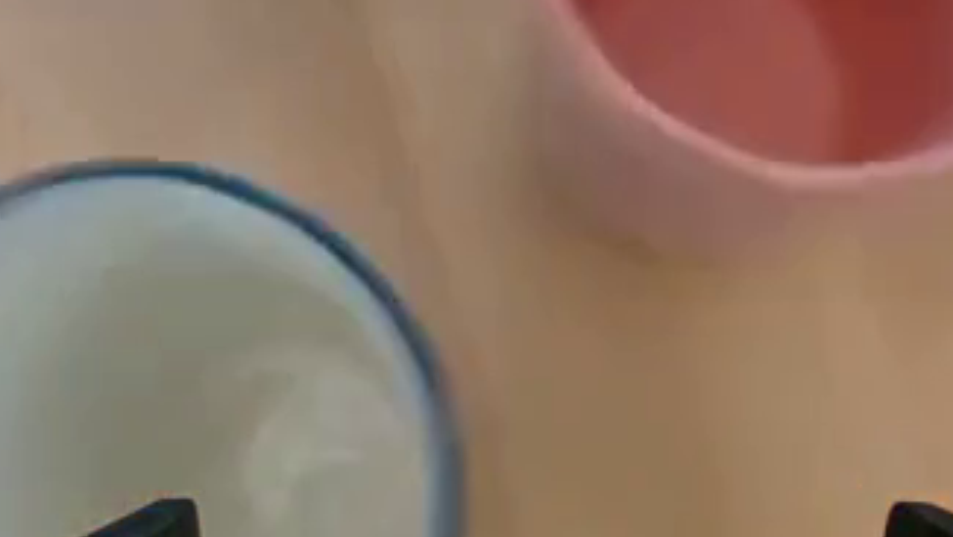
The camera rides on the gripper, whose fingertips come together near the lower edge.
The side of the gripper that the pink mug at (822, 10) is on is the right.
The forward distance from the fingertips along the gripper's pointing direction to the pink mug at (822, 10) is 5.4 in.
